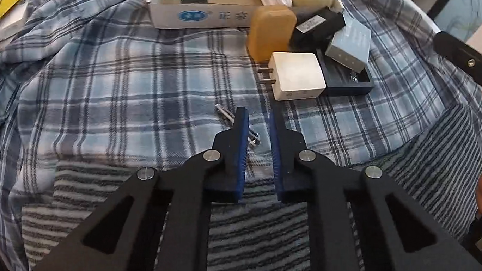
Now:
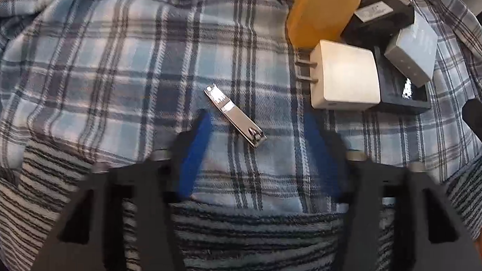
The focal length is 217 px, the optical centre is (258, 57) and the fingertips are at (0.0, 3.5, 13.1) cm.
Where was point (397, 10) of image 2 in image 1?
[329, 19]
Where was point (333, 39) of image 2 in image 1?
[282, 50]
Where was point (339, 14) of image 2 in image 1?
[283, 31]
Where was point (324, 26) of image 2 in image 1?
[274, 42]
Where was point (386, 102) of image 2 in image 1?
[331, 86]
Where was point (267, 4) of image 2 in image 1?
[230, 33]
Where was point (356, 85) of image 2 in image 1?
[305, 79]
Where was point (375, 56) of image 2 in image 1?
[317, 56]
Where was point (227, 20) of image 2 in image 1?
[204, 49]
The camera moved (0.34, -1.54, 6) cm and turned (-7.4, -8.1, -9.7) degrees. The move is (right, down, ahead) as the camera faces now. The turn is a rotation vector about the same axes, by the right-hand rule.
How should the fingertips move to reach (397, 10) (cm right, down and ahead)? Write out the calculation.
Same point in image 1: (329, 19)
Lens distortion: too large to triangulate
Estimated depth: about 14.8 cm
Right of the camera: about 11.4 cm
Down from the camera: about -3.8 cm
Offset = (right, down, depth) - fingertips = (11.4, -3.8, 14.8) - (0.0, 3.5, 13.1) = (11.4, -7.3, 1.7) cm
If I closed now, would that point be between the fingertips? no
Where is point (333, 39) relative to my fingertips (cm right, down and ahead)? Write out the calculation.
Same point in image 1: (282, 50)
Lens distortion: too large to triangulate
Estimated depth: about 16.2 cm
Right of the camera: about 5.9 cm
Down from the camera: about -1.4 cm
Offset = (right, down, depth) - fingertips = (5.9, -1.4, 16.2) - (0.0, 3.5, 13.1) = (5.9, -4.9, 3.1) cm
If I closed now, would that point be between the fingertips? no
